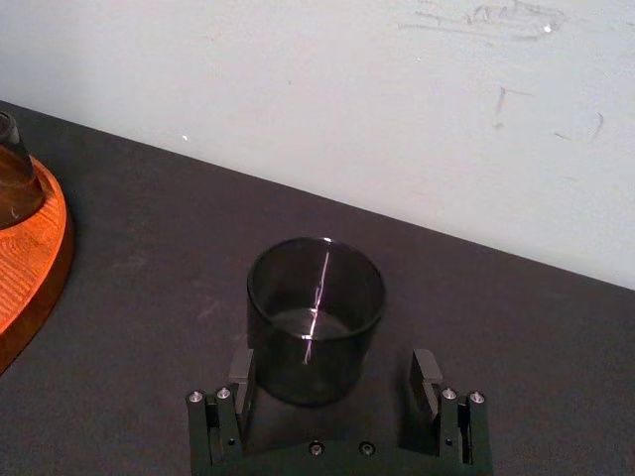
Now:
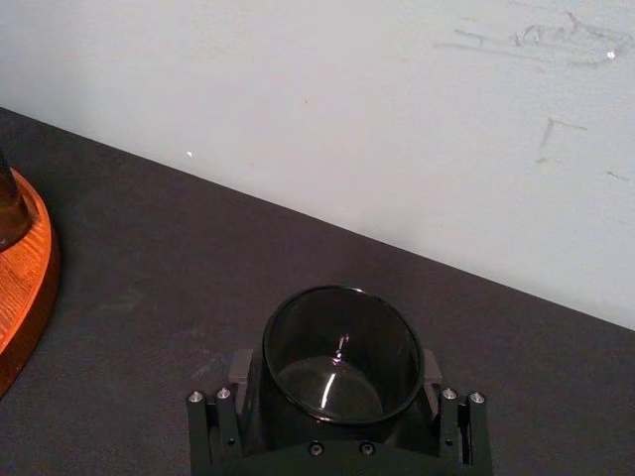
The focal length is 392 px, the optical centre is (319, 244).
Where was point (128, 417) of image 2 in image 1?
[143, 349]
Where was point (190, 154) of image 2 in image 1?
[185, 137]
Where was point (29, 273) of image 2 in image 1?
[47, 238]
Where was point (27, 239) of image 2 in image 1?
[42, 212]
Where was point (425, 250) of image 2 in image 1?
[402, 215]
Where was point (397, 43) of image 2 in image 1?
[367, 25]
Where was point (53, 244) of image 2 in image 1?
[67, 215]
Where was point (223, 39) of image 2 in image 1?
[214, 28]
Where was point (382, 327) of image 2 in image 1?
[359, 262]
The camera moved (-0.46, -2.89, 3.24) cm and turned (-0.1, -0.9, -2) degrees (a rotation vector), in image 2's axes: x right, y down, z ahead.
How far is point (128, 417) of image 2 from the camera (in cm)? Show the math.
In image 1: (143, 349)
Lens distortion: small
With the camera's turn undone = (143, 349) rotated by (0.1, 0.9, 2) degrees = (147, 341)
Parallax in y = 341 - 417 = -76 px
Pixels from centre = 341 - 244 = 97 px
Depth = (focal length · move down - pixels from centre · move ahead) / parallax = (392 · (-2.89) - 97 · 3.24) / (-76) = (-1132.88 - 314.28) / (-76) = -1447.16 / (-76) = 19.0 cm
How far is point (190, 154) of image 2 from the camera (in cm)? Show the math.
In image 1: (185, 137)
Lens distortion: small
With the camera's turn undone = (185, 137) rotated by (0.1, 0.9, 2) degrees = (196, 132)
Parallax in y = 132 - 154 = -22 px
Pixels from centre = 132 - 244 = -112 px
Depth = (focal length · move down - pixels from centre · move ahead) / parallax = (392 · (-2.89) - (-112) · 3.24) / (-22) = (-1132.88 - (-362.88)) / (-22) = -770 / (-22) = 35.0 cm
